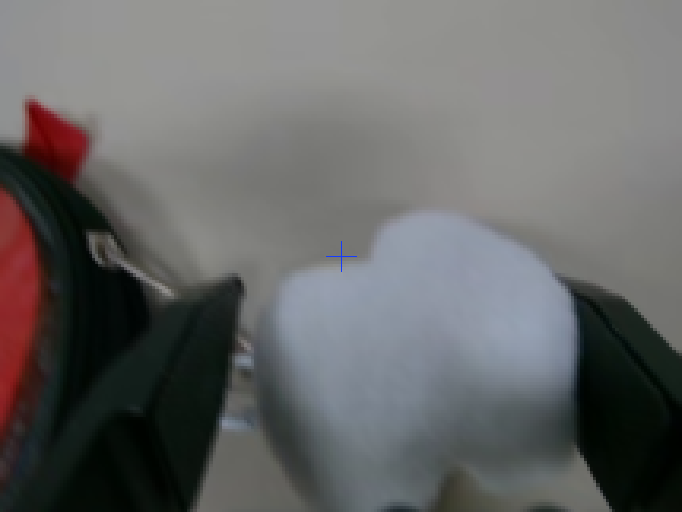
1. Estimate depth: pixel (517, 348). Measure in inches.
About 2.9 in from the camera.
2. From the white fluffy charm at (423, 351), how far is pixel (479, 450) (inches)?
roughly 0.8 in
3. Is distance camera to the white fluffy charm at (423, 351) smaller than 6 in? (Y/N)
Y
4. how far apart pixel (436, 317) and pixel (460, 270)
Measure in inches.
Just about 0.4 in.
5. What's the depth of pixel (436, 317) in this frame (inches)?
Looks like 3.1 in.
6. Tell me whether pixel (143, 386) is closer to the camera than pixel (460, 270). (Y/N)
Y
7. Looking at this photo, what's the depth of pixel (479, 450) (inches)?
Close to 3.0 in.
